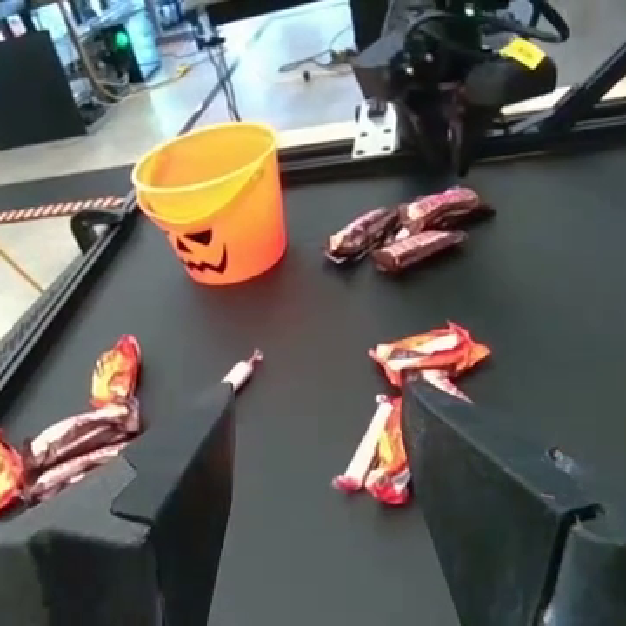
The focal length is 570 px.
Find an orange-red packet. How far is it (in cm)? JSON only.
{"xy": [117, 364], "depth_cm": 47.7}
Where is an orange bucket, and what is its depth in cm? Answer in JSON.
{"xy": [230, 246], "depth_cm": 53.5}
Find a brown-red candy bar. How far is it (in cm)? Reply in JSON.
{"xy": [395, 258], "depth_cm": 50.0}
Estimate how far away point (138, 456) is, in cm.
7.4
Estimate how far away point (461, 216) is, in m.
0.549
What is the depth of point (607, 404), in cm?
35.6
